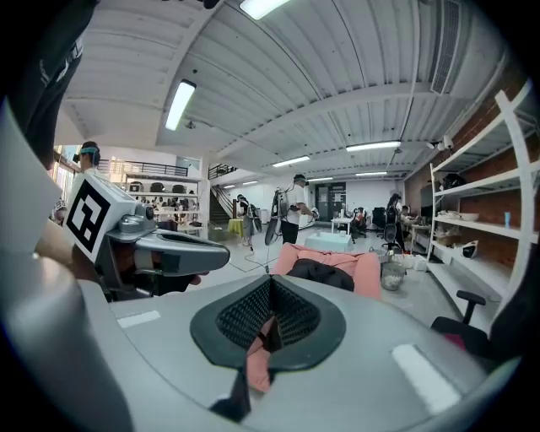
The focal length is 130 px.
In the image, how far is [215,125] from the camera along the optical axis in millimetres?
2421

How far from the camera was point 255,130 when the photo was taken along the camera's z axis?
2.684 metres

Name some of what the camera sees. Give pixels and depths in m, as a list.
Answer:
- backpack (321, 272): 0.426 m

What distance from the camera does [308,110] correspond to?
6.003 ft

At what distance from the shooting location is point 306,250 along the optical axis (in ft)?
2.954

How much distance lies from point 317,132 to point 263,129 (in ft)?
4.297

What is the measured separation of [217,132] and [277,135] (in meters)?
1.492

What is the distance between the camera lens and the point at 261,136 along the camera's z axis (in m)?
2.645

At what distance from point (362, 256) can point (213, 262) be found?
86.1cm

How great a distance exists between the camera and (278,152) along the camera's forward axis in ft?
12.928

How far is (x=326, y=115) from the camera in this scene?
2.030m

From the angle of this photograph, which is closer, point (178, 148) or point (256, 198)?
point (178, 148)

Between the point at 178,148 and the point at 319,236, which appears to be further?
the point at 178,148

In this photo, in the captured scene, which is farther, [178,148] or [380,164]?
[380,164]

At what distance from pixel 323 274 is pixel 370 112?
2964 millimetres

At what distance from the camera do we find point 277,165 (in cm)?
390.6

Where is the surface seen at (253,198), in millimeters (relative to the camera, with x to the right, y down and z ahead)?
(-824, -598, 5662)

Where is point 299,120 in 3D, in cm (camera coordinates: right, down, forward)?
(51.7, -169.4, 202.8)
